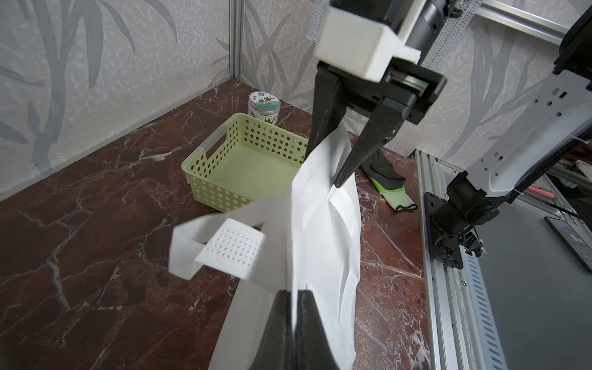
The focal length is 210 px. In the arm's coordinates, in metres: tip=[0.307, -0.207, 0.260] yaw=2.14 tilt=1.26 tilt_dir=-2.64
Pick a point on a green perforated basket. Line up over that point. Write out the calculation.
Green perforated basket: at (256, 162)
Going straight down, the gripper lands at: (294, 301)
Error right in the image ≈ -0.045 m
Error up in the image ≈ 0.362 m
Image right, in the arm's axes = (cos(yaw), sin(yaw)) = (cos(2.14), sin(2.14)) = (-0.539, 0.842)
Image up, in the arm's axes = (-sin(yaw), cos(yaw)) = (-0.842, -0.539)
Move = error right × image right + error up × image up = -0.045 × (-0.539, 0.842) + 0.362 × (-0.842, -0.539) = (-0.281, -0.233) m
New position = tip + move = (0.307, -0.207) + (-0.281, -0.233) = (0.026, -0.440) m
Length of the move = √((-0.281)² + (-0.233)²) = 0.365 m
Lined up before the move (within 0.02 m)? 0.365 ≥ 0.02, so no
